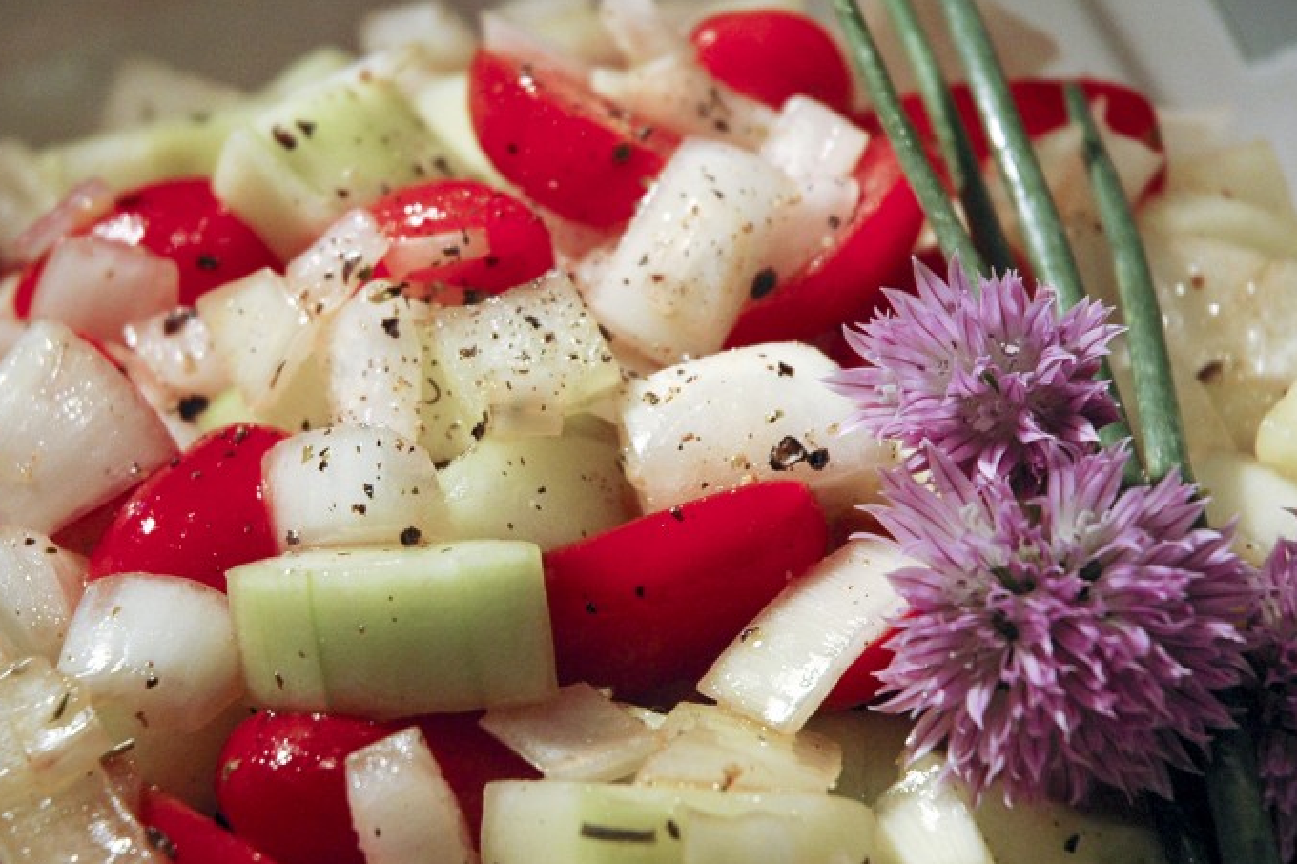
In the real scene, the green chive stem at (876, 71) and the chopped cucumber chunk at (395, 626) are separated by 0.071 m, point to point.
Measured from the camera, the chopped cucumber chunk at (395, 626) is 0.205 m away.
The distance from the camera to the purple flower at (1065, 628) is 0.198 m.
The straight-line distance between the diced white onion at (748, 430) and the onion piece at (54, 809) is 0.066 m.
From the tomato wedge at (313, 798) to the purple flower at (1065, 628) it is 0.060 m.
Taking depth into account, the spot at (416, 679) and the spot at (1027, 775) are 0.049 m apart.
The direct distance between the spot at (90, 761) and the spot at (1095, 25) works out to 0.165 m.
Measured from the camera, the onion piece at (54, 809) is 0.203 m away.
